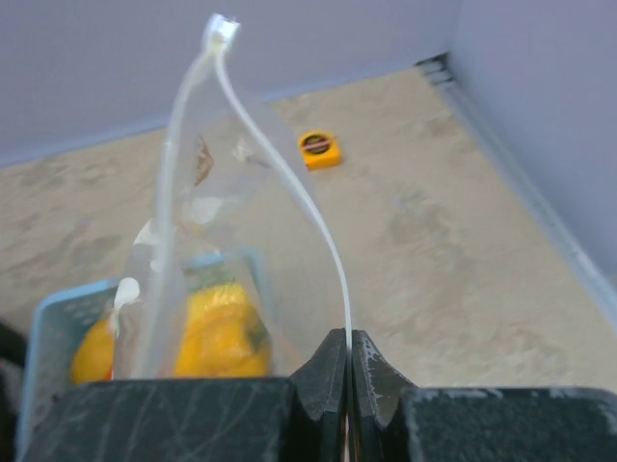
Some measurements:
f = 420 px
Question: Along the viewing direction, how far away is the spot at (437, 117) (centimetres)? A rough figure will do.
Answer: 63

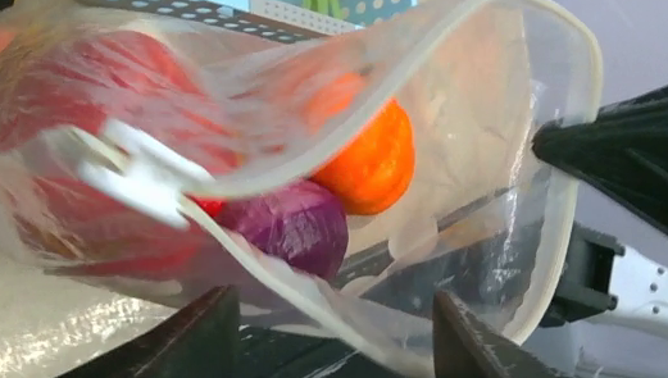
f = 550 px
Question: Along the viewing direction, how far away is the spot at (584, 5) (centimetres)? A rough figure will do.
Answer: 69

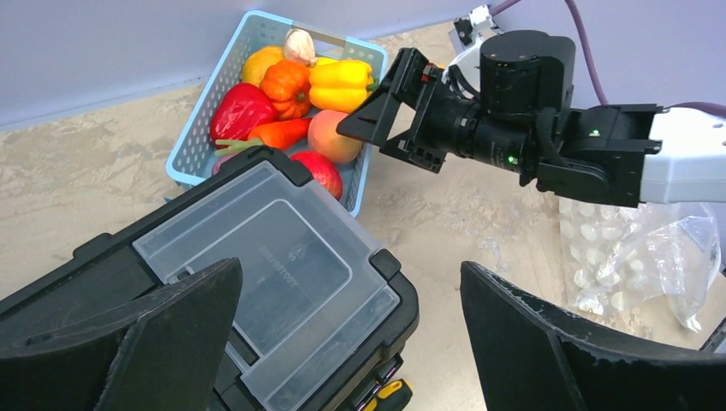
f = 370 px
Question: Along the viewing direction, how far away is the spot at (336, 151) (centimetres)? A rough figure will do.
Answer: 47

